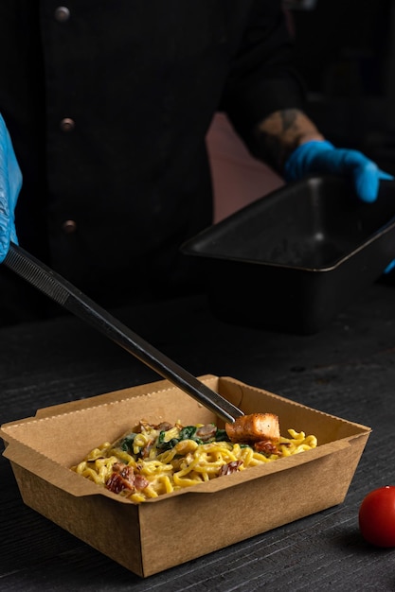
Prompt: What's the depth to the blue latex glove at pixel (335, 166), in cm? Just the number.
Response: 126

